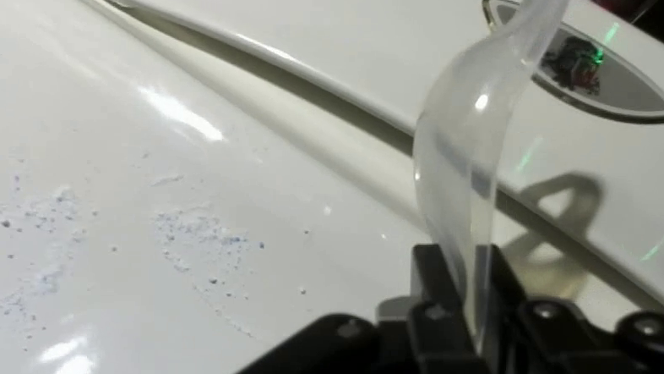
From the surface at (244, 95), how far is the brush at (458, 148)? Around 5 in.
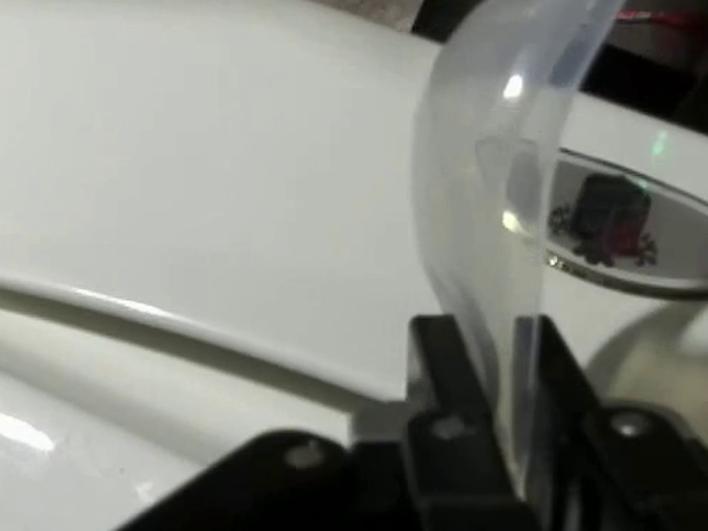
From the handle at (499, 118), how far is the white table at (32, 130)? Around 6 in.
